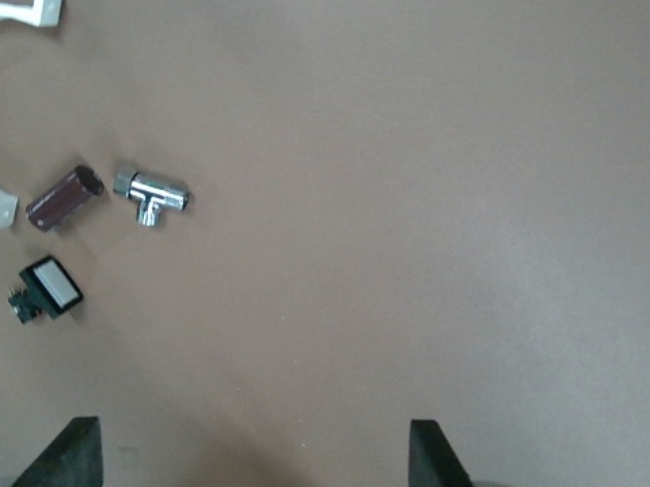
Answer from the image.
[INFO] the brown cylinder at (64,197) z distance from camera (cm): 41
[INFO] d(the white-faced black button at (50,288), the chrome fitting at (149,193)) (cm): 12
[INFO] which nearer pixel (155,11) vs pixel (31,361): pixel (155,11)
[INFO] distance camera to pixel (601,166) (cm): 39
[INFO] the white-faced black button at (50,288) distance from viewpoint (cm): 43
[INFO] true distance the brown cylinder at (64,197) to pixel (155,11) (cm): 16
